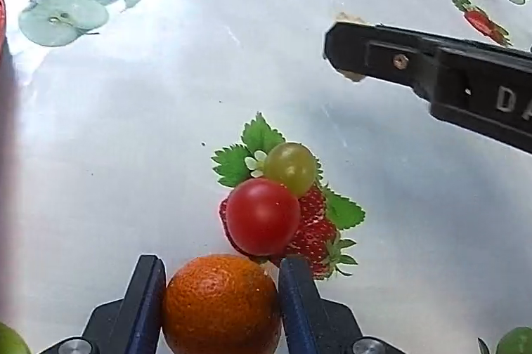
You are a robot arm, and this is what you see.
Prompt: Would the cherry tomato @ x=263, y=210 make it through a 0.01 meters-wide passage?
Response: No

Prompt: Which of these is closer to the viewer: the orange @ x=220, y=302 or the cherry tomato @ x=263, y=210?
Response: orange

